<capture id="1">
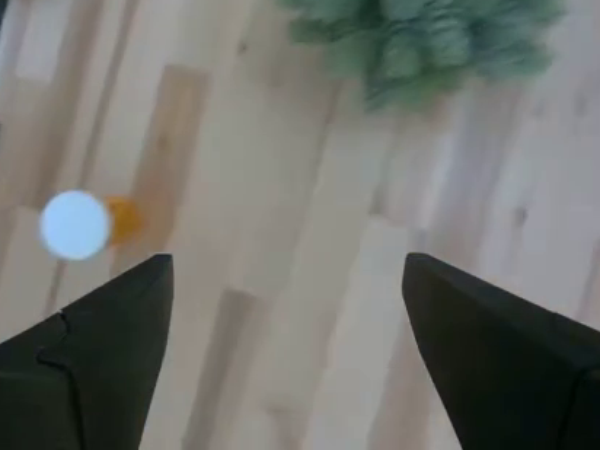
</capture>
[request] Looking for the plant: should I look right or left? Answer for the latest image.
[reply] right
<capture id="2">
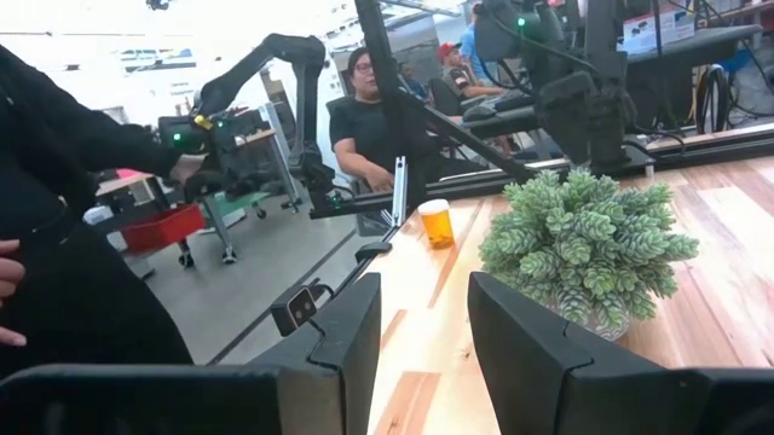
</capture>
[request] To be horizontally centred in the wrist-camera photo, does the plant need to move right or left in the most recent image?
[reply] left
